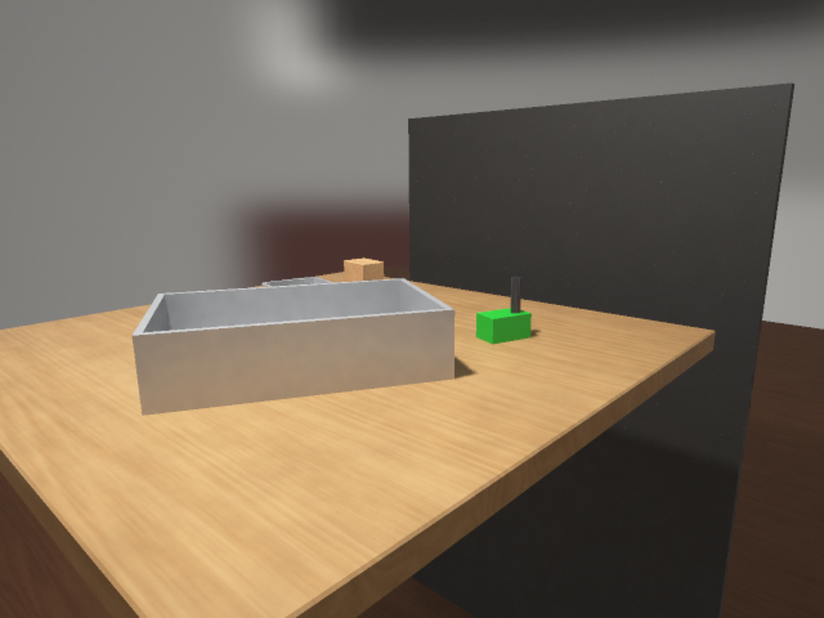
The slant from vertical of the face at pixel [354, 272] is 0°.
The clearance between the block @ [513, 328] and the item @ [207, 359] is 0.084 m.
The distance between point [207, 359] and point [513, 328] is 0.384 m.
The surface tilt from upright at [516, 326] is 0°.
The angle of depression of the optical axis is 13°.
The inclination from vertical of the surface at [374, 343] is 0°.
